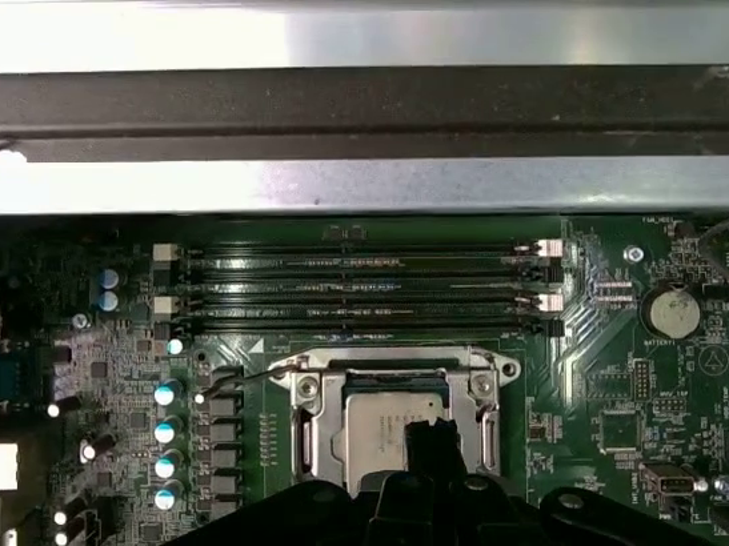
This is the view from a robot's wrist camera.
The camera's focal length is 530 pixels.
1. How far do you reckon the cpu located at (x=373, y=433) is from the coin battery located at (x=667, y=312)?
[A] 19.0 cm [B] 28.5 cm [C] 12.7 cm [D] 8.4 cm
C
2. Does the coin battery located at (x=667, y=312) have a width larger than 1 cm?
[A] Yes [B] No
A
